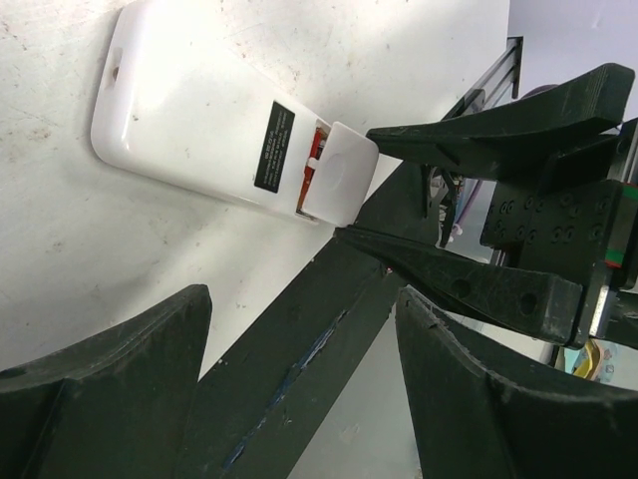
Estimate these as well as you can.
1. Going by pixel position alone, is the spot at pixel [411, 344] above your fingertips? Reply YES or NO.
NO.
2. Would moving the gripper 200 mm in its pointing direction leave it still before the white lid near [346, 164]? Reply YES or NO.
NO
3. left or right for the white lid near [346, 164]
Pretty sure it's right.
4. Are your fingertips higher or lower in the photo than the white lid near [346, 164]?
The fingertips are lower in the photo.
